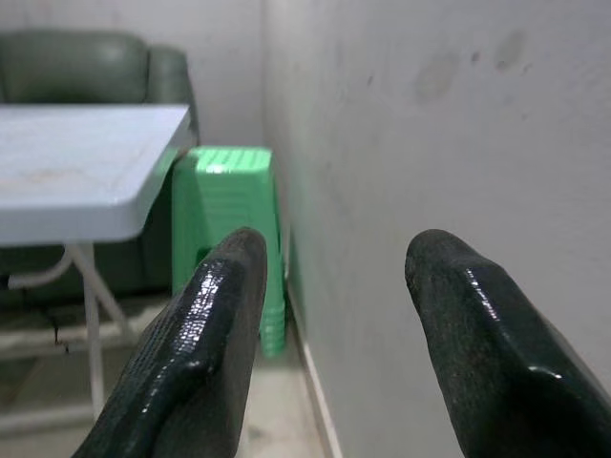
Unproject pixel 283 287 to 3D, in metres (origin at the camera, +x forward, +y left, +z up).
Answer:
(1.090, 0.063, -0.177)

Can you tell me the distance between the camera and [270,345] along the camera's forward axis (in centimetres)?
105.5

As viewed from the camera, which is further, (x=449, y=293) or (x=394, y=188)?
(x=394, y=188)

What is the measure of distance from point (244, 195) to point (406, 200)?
56.1 cm

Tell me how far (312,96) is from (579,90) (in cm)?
67.2

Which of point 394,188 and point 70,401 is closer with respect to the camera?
point 394,188

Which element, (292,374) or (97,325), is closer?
(97,325)

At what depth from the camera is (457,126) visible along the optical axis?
1.113 feet

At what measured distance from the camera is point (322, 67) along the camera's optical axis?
754mm

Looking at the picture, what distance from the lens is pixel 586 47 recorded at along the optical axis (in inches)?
8.71

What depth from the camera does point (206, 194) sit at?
3.041 feet

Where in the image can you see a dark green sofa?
[85,62]

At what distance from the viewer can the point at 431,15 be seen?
368mm

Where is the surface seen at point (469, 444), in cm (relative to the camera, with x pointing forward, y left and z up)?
(7.0, -3.0, -4.0)

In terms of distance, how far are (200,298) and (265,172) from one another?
885 millimetres

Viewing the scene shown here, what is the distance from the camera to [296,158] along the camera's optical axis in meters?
1.041

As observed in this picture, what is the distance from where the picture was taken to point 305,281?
1001 mm

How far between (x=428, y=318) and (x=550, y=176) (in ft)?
0.700
